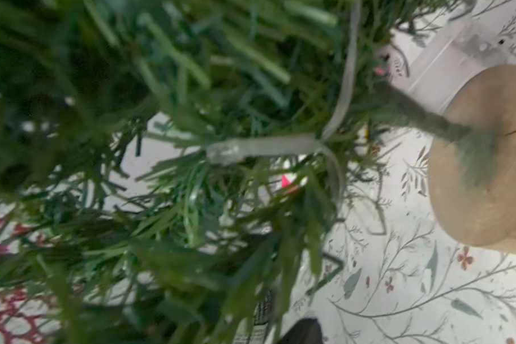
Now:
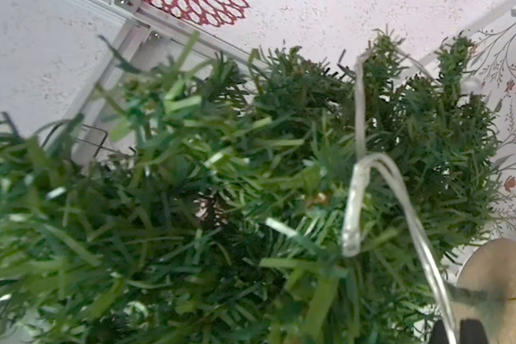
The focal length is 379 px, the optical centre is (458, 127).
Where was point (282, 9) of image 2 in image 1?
out of view
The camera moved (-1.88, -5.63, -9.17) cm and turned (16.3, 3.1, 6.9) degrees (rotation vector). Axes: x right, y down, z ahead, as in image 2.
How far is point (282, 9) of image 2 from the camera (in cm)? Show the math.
Same point in image 1: out of view, so can't triangulate
Estimated depth ≈ 61.0 cm
